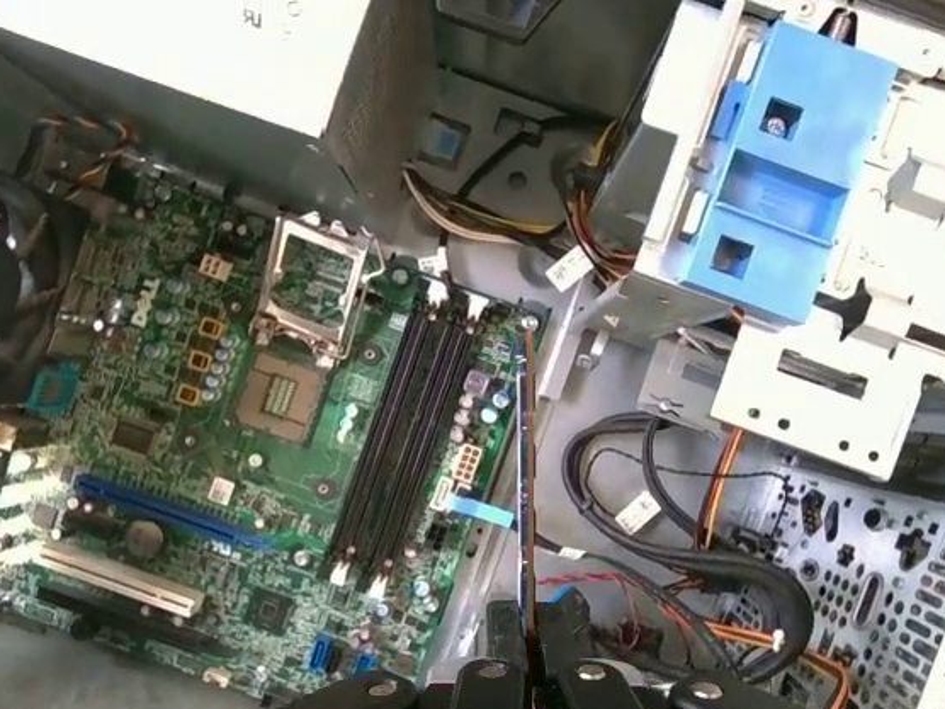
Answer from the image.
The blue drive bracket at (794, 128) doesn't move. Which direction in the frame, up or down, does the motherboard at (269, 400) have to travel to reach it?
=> up
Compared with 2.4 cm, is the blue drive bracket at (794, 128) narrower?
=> no
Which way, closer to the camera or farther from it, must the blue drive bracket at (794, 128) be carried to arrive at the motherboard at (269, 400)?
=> farther
